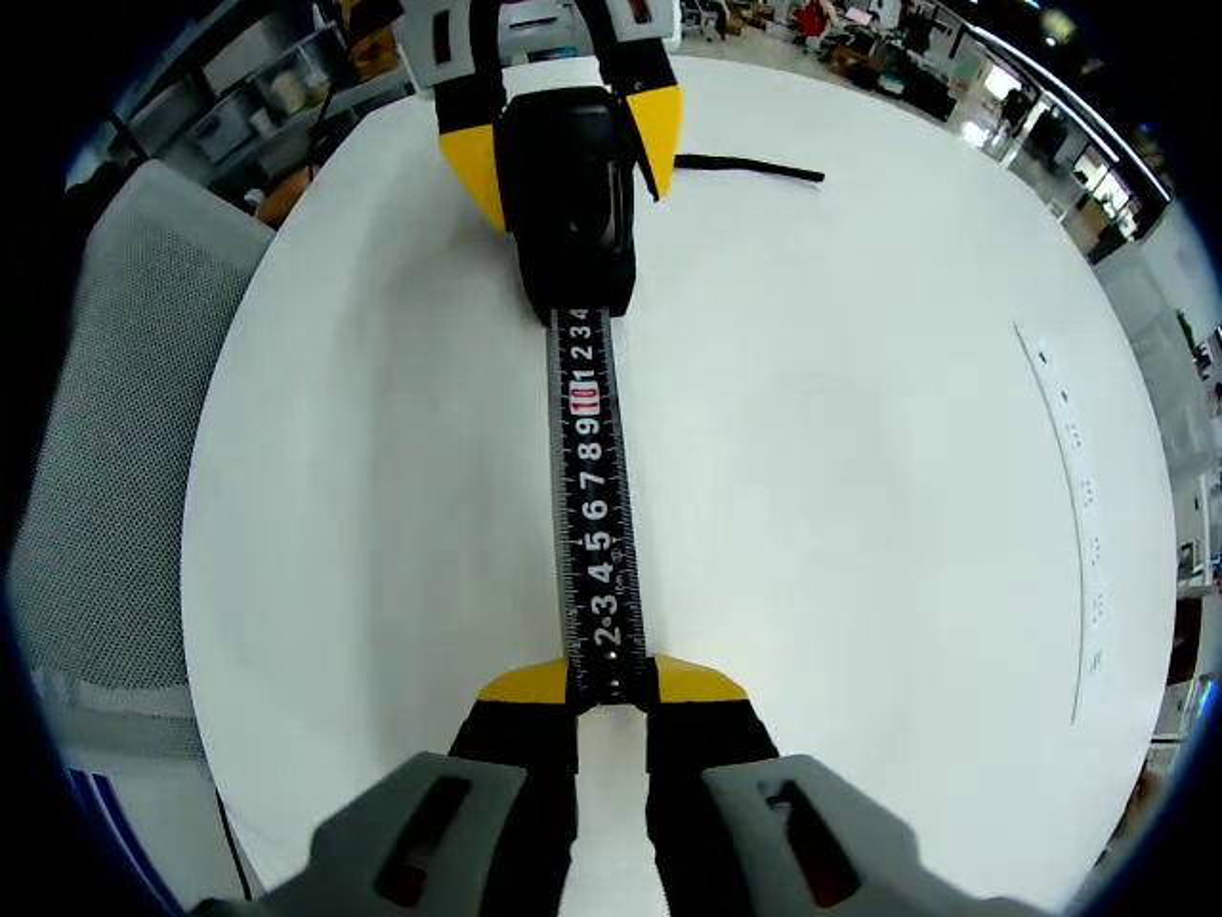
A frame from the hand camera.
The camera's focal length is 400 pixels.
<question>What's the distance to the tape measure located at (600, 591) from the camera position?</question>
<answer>Depth: 118mm.</answer>
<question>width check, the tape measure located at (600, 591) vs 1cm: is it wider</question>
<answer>yes</answer>
